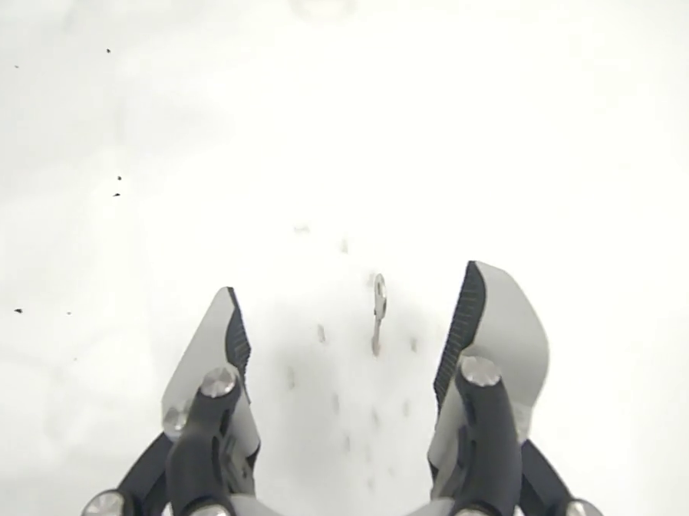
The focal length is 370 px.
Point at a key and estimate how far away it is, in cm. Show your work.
Position in the image: (380, 280)
Edge pixels: (377, 355), (381, 275)
Size in pixels = sqrt((381 - 377)^2 + (355 - 275)^2) = 80 px
Physical size ≈ 3.6 cm
Distance from the camera = focal length * physical size / size in pixels = 370 * 3.6 / 80 = 16.6 cm
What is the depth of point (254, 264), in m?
0.17
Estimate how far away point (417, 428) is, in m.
0.16
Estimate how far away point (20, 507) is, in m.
0.15
